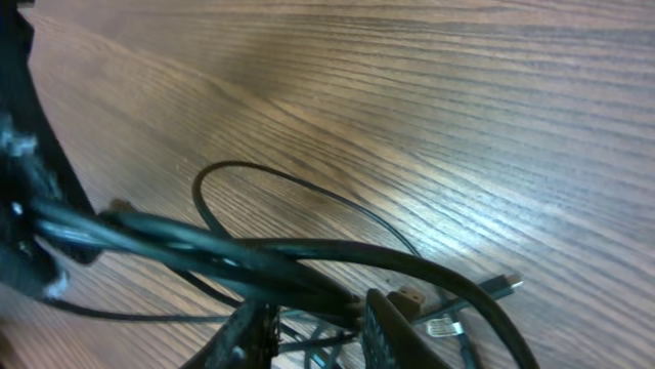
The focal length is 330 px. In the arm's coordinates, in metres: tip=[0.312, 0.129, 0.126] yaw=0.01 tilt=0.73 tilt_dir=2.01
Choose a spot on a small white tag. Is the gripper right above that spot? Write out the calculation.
Small white tag: pixel (442, 328)
Where the gripper would land: (323, 304)
Offset right in the picture ≈ 0.027 m
Offset up in the picture ≈ -0.028 m
Picture right, in the arm's axes = (cos(yaw), sin(yaw)) = (cos(0.01), sin(0.01)) = (1.000, 0.010)
Picture up, in the arm's axes = (-sin(yaw), cos(yaw)) = (-0.010, 1.000)
Move = offset right × picture right + offset up × picture up = 0.027 × (1.000, 0.010) + (-0.028) × (-0.010, 1.000) = (0.027, -0.028) m
Goal = tip + move = (0.312, 0.129) + (0.027, -0.028) = (0.339, 0.101) m
Length of the move = √(0.027² + (-0.028)²) = 0.039 m
Lined up (within 0.02 m)? 0.039 ≥ 0.02, so no
